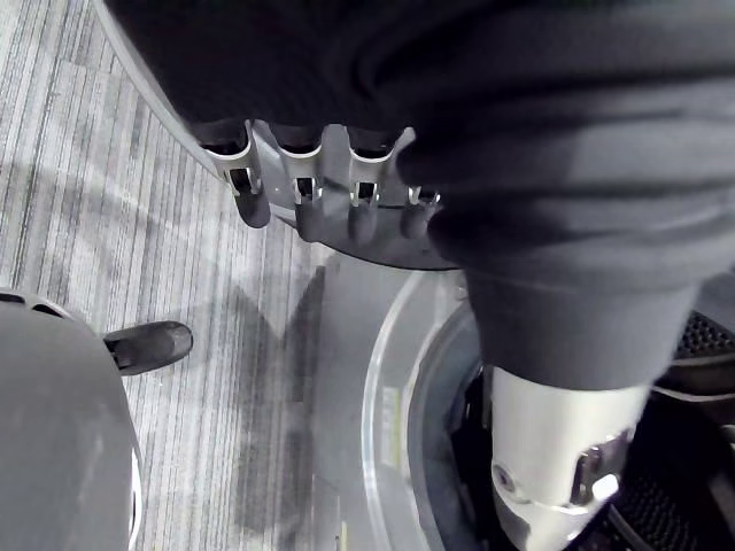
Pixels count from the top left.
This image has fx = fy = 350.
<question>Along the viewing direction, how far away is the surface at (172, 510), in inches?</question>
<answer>Close to 20.4 inches.</answer>
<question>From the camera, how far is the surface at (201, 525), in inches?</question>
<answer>It's roughly 21.0 inches from the lens.</answer>
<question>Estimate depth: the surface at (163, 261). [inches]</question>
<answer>About 21.5 inches.</answer>
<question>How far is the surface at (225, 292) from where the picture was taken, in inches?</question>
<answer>Its depth is about 23.1 inches.</answer>
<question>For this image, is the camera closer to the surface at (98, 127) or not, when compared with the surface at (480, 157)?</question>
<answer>no</answer>
